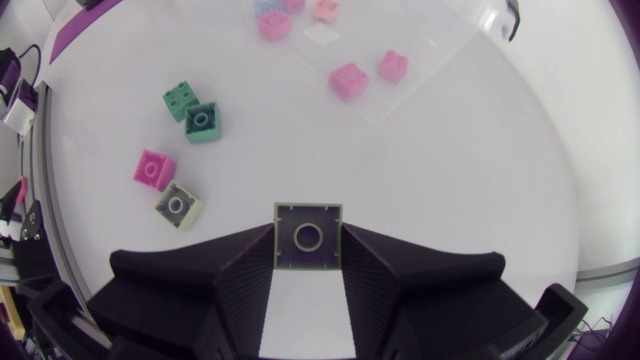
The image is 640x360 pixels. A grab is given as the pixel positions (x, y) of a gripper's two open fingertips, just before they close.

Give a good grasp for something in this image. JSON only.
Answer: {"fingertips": [[169, 238], [200, 179]]}

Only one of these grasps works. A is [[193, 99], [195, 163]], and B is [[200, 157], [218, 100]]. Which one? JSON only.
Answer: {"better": "B", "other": "blocked"}

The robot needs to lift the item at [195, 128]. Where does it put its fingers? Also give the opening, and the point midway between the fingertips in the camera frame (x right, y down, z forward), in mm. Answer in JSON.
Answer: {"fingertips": [[180, 131], [232, 121]], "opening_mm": 55, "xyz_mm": [-102, -41, 203]}

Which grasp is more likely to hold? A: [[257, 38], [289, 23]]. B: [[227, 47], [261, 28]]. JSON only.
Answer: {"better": "A", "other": "finger_hits_object"}

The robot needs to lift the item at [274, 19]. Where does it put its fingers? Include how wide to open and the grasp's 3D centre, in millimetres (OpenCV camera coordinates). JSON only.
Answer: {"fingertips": [[245, 24], [306, 36]], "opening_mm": 86, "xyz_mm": [-47, -182, 255]}

